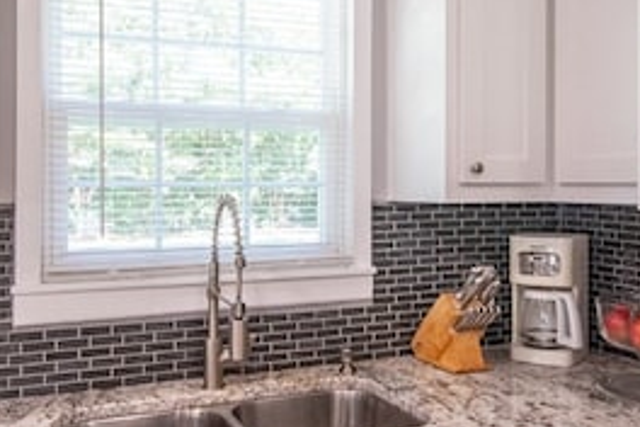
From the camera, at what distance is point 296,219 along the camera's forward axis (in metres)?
2.07

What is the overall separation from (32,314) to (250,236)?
0.59 m

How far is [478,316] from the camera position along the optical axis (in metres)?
1.99

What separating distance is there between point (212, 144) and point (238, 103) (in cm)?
14

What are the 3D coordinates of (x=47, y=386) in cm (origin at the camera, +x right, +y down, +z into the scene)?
(-66, 42, 177)

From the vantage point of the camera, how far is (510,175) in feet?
6.42

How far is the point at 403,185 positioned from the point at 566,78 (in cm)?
52

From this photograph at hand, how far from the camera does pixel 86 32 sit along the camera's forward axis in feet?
5.96

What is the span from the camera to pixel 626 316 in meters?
1.73

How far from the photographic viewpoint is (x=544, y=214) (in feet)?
7.65

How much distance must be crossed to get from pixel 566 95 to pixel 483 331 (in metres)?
0.68

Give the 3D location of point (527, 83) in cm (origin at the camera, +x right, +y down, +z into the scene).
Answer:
(56, -35, 197)

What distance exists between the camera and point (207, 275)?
6.28ft

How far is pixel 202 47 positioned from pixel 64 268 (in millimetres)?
672

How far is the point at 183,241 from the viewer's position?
1.93 metres

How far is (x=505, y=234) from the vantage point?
2.29 meters

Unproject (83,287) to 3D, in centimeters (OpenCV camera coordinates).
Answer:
(-58, 18, 179)

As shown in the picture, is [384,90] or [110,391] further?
[384,90]

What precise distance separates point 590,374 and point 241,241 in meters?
0.99
